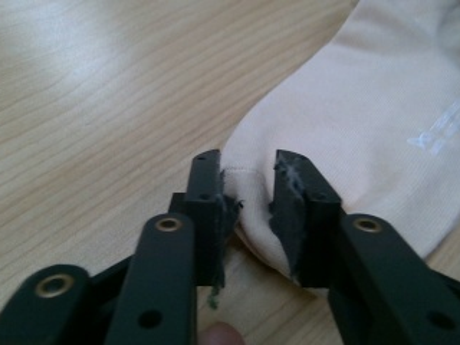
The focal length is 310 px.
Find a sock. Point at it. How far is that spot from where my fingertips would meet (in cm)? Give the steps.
Where the fingertips would meet: pixel (243, 193), depth ≈ 11.4 cm
Sock: pixel (391, 109), depth ≈ 12.4 cm
Ahead = object depth - fingertip depth = 12.4 - 11.4 = 1.0 cm
Right of the fingertips ≈ 6.0 cm
Down from the fingertips ≈ -3.3 cm
Distance = √(ahead² + right² + down²) = √(1.0² + 6.0² + (-3.3)²) = 6.9 cm
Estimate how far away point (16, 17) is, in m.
0.173
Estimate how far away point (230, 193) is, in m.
0.095
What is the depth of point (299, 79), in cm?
13.5
